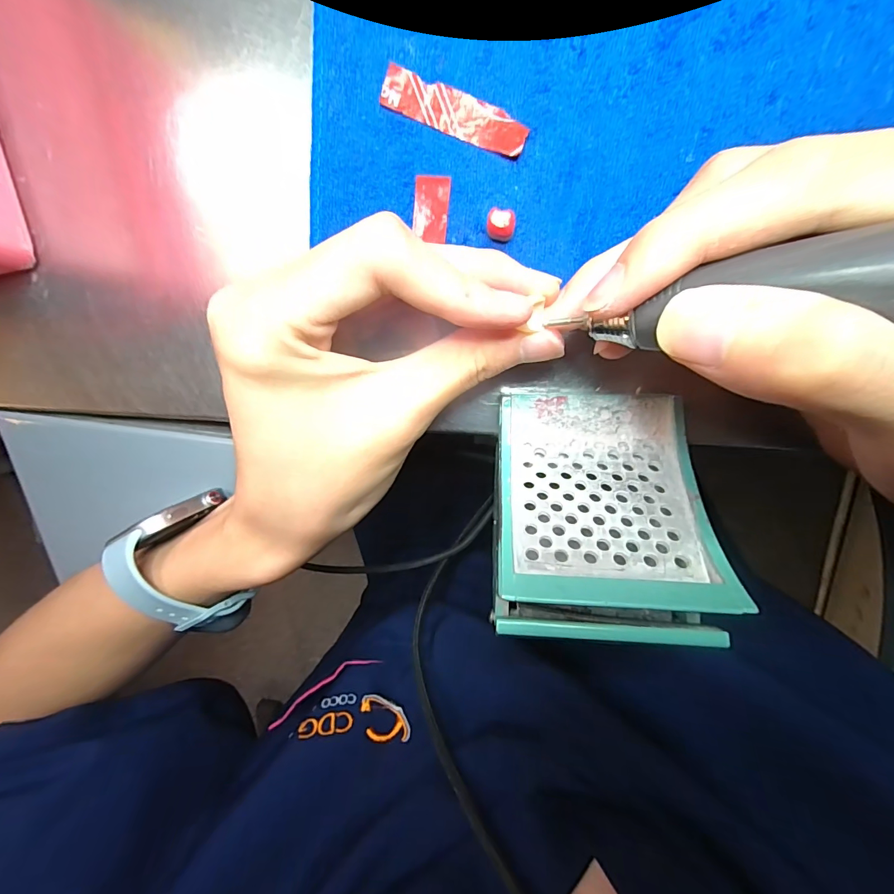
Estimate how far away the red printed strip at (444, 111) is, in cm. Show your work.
Edges: (382, 83), (525, 144)
Physical span ≈ 6.0 cm
Span in pixels = sqrt((525 - 382)^2 + (144 - 83)^2) = 155 px
Focal length ≈ 410 px
Depth = focal length * physical span / span in pixels = 410 * 6.0 / 155 = 15.9 cm
